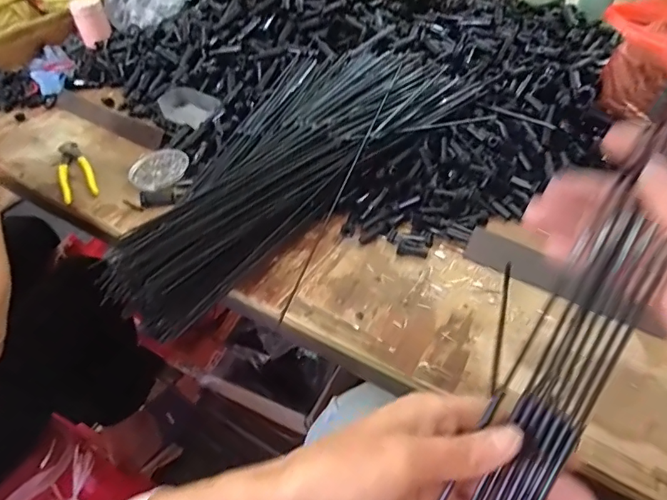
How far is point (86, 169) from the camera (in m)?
0.790
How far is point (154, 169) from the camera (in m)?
0.777
